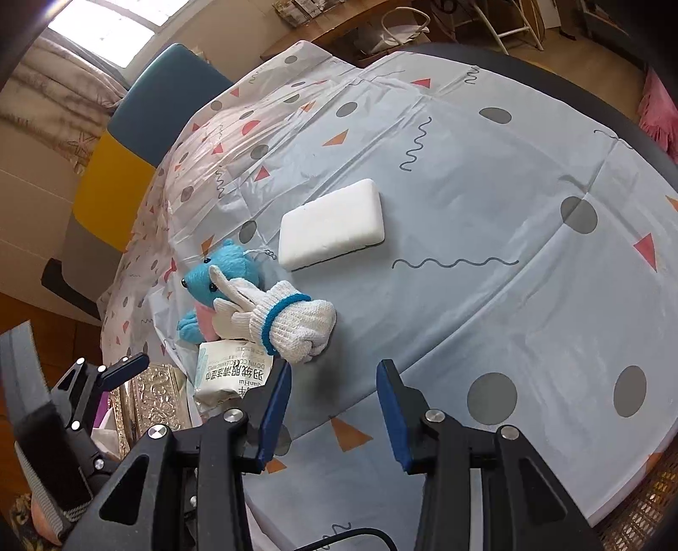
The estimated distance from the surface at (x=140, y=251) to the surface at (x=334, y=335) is 81 cm.
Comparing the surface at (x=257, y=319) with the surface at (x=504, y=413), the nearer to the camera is the surface at (x=504, y=413).
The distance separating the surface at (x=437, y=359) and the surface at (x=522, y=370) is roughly 5 cm.
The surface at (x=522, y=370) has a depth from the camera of 12 cm.
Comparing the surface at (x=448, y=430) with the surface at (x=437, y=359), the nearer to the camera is the surface at (x=448, y=430).
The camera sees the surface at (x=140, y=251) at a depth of 67 cm.
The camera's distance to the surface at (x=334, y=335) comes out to 19 cm.
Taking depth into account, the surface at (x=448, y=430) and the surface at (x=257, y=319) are 15 cm apart.
